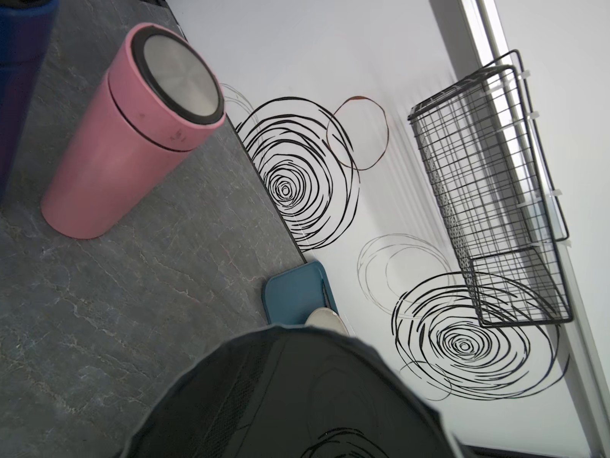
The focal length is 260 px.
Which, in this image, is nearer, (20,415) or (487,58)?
(20,415)

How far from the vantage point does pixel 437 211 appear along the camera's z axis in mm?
487

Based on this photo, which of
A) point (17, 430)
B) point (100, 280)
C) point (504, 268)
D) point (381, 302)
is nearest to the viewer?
point (17, 430)

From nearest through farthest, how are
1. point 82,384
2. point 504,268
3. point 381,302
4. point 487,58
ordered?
point 82,384, point 487,58, point 504,268, point 381,302

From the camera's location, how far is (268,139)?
54.8cm

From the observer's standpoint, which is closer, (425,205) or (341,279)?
(425,205)

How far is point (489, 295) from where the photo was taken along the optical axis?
505 mm

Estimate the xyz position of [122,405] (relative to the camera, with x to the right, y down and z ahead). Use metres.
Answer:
(-0.188, 0.170, 0.253)

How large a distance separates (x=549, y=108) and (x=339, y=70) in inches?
12.16

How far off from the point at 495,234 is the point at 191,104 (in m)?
0.49

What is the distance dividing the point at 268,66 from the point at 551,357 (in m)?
0.75

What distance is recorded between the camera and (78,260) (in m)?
0.26

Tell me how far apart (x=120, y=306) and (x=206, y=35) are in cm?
49.8

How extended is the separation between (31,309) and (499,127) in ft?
1.90

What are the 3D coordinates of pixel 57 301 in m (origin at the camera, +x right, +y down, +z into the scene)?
(-0.240, 0.066, 0.237)

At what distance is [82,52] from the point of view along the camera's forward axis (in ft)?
1.06

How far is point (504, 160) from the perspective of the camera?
1.267 feet

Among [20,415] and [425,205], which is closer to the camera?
[20,415]

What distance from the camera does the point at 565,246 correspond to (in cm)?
39.5

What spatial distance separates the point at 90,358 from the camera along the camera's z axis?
244mm

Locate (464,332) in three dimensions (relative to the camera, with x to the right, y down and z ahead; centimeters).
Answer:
(33.9, 20.5, 55.4)

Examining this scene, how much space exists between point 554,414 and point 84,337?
832 mm

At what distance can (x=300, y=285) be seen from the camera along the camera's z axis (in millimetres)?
539
